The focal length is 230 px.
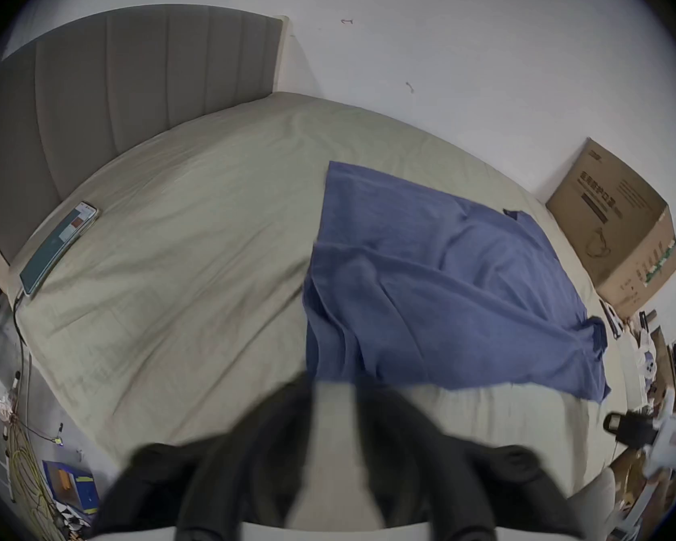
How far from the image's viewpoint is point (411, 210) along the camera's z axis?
13.47 inches

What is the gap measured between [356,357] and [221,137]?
1.592 feet

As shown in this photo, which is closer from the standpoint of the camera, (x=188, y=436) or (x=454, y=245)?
(x=188, y=436)

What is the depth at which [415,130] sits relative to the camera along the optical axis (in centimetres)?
77.6

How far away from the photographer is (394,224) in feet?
1.013

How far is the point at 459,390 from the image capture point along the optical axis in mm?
159

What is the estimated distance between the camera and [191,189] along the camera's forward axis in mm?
268

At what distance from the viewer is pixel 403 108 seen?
809mm

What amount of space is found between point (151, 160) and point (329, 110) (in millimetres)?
595

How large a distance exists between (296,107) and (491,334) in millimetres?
808

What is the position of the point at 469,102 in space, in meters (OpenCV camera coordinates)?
(0.564, -0.720, 0.701)

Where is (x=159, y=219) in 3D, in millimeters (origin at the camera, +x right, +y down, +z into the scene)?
(-220, -64, 222)

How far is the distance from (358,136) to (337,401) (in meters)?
0.589

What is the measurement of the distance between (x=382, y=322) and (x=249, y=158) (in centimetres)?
34.1

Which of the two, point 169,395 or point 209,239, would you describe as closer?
point 169,395

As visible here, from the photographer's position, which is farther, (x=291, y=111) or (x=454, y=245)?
(x=291, y=111)

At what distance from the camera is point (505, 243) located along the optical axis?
0.362 metres

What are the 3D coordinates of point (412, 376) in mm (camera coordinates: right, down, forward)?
(57, 81, 157)

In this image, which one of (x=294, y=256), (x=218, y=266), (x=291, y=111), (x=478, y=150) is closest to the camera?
(x=218, y=266)

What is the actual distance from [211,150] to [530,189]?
4.420 feet

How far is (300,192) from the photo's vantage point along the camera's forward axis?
30.8cm

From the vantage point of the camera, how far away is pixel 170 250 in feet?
0.662

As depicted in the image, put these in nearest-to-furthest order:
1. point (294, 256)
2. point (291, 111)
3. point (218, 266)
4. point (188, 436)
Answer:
1. point (188, 436)
2. point (218, 266)
3. point (294, 256)
4. point (291, 111)
